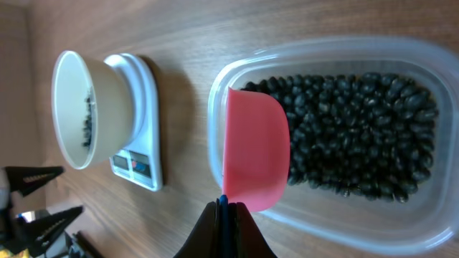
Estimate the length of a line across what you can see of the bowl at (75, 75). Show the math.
Physical size ≈ 13.9 cm
Edges: (92, 59), (92, 164)
Apparent size = 164 − 59 = 105 px
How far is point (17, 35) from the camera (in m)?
0.848
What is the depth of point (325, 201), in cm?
21.5
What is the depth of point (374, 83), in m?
0.156
